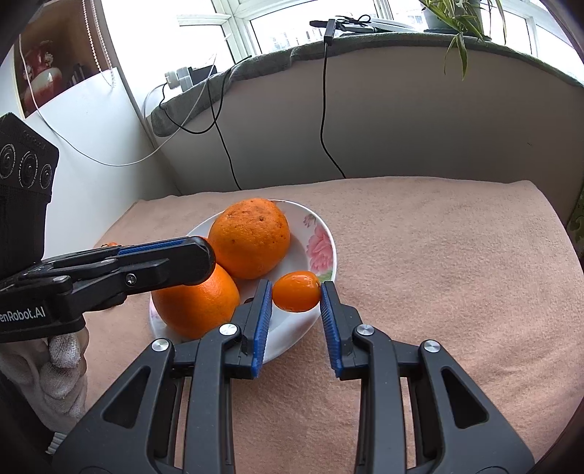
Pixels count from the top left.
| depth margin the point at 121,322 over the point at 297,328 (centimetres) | 7 |
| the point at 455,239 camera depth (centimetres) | 17 |
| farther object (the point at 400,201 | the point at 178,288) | point at 400,201 |
